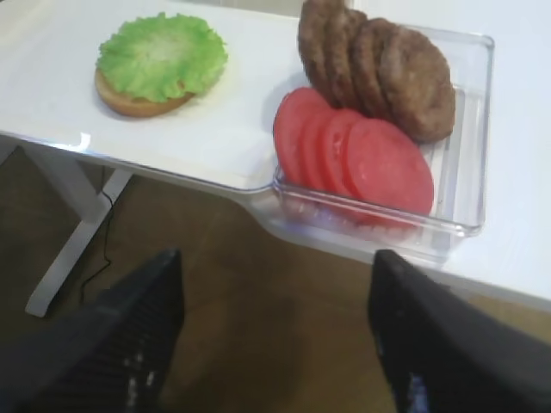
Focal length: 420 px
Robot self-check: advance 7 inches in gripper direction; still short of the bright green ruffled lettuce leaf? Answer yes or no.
Yes.
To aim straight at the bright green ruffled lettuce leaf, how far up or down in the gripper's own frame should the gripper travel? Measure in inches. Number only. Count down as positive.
-1.7
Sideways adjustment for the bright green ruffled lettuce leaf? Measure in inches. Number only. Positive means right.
-4.2
